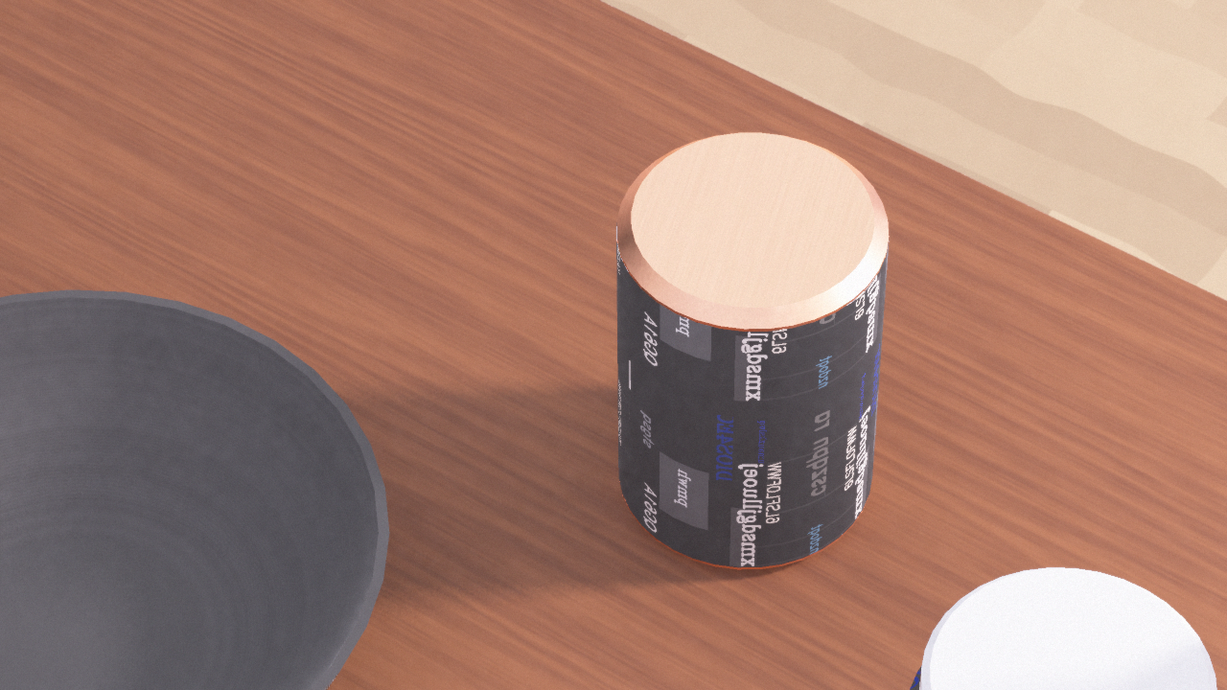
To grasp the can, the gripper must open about 72 mm.
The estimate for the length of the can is 126 mm.
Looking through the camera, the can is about 988 mm away.
